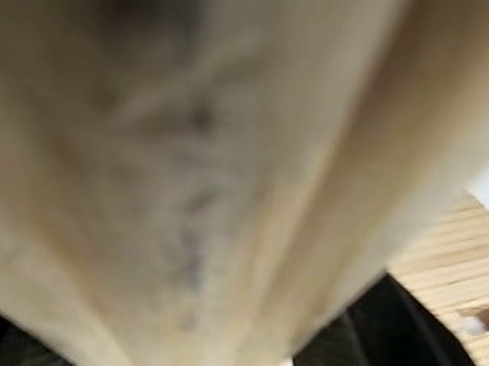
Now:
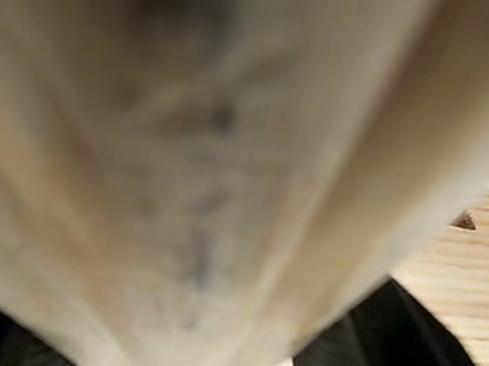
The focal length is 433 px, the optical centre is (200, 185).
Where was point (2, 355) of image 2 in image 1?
on the gripper
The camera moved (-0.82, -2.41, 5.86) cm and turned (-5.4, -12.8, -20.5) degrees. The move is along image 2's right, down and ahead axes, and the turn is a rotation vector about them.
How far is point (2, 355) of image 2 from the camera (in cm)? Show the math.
Same point in image 1: it moves with the camera, so can't triangulate
Depth ≈ 6.2 cm
